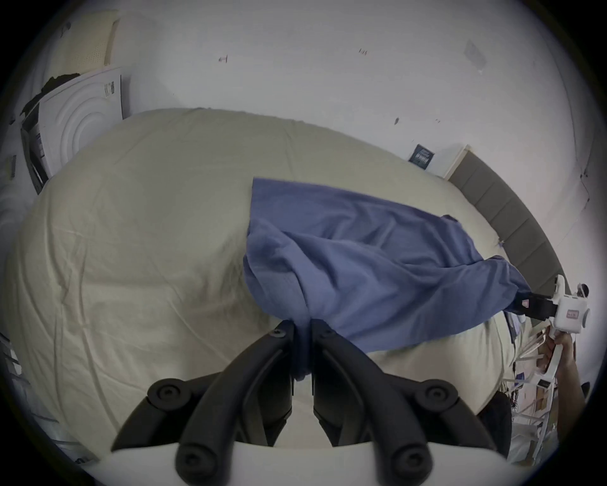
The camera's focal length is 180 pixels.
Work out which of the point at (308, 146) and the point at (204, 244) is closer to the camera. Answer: point at (204, 244)
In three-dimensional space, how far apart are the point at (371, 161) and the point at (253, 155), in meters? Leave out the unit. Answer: 0.445
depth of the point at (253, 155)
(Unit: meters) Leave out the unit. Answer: 0.383
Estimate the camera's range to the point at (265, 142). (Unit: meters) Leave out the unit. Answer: 0.448
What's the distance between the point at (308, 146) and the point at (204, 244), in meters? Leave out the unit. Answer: 0.450
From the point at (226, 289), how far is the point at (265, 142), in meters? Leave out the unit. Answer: 0.423
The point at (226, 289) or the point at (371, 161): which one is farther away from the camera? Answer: point at (371, 161)
